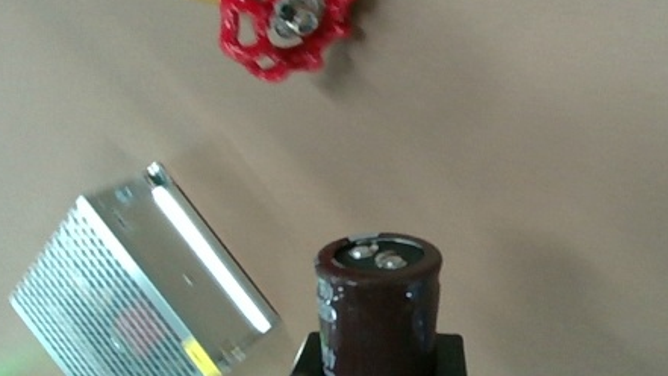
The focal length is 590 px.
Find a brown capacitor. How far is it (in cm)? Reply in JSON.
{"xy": [376, 279], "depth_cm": 12.7}
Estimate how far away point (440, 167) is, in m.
0.221
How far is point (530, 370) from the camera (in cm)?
23.3
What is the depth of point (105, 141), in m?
0.296
